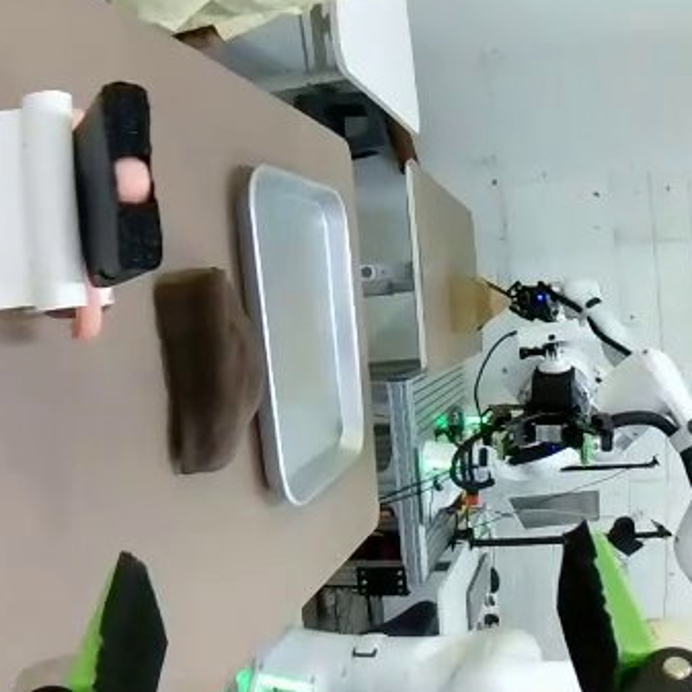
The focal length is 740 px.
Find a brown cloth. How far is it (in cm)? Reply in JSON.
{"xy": [214, 364], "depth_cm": 61.9}
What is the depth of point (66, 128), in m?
0.337
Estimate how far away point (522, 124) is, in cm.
393.8
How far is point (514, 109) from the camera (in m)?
3.946
